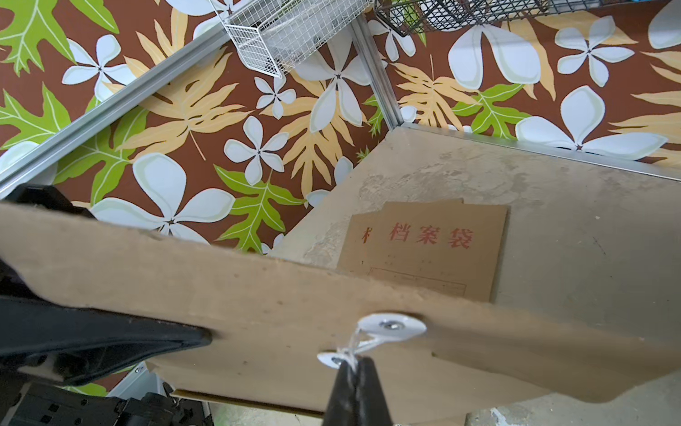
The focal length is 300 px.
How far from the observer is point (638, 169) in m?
0.44

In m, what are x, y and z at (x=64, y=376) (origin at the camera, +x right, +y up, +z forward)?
(-0.131, -0.072, 0.153)

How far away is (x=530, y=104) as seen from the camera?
0.55 meters

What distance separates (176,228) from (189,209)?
0.05 m

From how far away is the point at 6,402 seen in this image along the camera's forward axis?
0.14 meters

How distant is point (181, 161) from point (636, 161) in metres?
0.82

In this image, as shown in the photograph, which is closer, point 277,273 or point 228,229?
point 277,273

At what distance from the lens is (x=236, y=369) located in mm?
198

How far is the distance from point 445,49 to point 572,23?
239 mm

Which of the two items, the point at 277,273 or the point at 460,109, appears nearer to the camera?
the point at 277,273

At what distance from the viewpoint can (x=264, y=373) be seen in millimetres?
196

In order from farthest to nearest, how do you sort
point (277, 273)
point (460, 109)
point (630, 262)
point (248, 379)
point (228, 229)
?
point (228, 229)
point (460, 109)
point (630, 262)
point (248, 379)
point (277, 273)

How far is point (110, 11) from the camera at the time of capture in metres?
0.51

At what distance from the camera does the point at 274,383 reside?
21.3 cm

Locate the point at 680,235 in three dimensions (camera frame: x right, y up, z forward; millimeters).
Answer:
(423, -26, 360)

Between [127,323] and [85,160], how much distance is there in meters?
0.56

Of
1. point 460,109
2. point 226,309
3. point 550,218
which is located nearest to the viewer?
point 226,309

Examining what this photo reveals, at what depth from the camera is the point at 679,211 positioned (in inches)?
14.81

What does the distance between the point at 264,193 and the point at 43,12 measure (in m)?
0.46

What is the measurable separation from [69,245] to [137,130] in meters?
0.60

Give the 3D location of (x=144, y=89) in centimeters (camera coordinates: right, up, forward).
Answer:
(-34.6, 20.5, 54.6)

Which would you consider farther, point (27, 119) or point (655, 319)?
point (27, 119)

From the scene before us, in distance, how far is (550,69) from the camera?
0.48 metres
